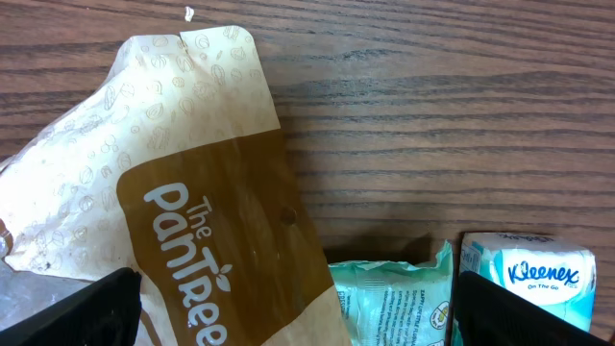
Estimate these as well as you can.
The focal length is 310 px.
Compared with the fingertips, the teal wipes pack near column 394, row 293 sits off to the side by 3.7 cm to the right.
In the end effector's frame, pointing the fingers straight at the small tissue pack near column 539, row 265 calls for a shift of 10.4 cm to the right and 2.3 cm down.
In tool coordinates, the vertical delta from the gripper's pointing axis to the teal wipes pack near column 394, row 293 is 2.9 cm down.
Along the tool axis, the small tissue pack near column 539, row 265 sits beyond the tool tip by 3.6 cm.
